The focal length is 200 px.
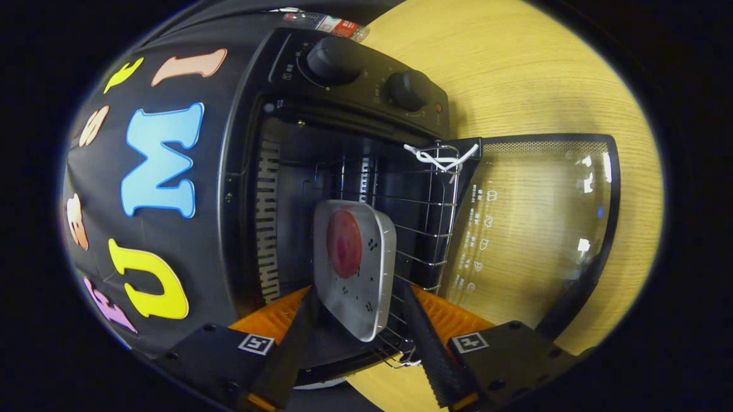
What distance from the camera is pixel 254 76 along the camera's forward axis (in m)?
0.08

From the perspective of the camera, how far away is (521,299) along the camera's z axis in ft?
0.39

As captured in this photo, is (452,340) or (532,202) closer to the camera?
(452,340)

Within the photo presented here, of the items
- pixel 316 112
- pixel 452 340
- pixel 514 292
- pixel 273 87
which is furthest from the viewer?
pixel 514 292

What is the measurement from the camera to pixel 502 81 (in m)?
0.14

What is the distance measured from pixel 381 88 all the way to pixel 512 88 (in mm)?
148

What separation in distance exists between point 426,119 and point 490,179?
86 mm

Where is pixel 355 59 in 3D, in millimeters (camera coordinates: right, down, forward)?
(-7, -105, 95)

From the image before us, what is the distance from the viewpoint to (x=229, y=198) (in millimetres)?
87

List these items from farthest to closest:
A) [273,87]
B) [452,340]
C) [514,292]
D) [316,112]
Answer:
[514,292]
[316,112]
[273,87]
[452,340]

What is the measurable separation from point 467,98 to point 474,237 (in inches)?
6.83

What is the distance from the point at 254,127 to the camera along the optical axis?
3.47 inches

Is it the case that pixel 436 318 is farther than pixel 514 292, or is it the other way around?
pixel 514 292

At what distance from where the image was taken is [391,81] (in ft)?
0.39

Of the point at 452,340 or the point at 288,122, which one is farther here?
the point at 288,122

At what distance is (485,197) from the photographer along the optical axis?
16.5 cm

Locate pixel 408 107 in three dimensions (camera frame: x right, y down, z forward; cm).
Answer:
(3.0, -8.1, 12.8)

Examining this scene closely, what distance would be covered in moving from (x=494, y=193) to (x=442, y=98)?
0.369 ft

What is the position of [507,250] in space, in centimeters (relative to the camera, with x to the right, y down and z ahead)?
(12.3, 4.5, 14.1)

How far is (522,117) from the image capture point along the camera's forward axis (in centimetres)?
12.9

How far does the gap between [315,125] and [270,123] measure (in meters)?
0.03

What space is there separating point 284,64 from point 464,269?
236 millimetres

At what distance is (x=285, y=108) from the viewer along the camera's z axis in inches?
3.67
